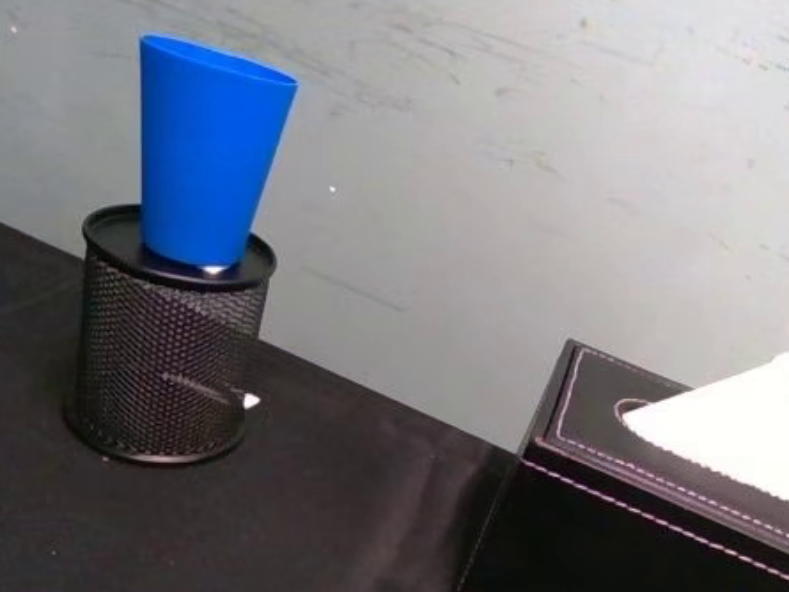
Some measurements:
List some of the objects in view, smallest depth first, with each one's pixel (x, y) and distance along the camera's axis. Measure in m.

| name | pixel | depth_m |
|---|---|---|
| blue plastic cup | [213, 121] | 0.266 |
| black mesh pen holder | [165, 351] | 0.300 |

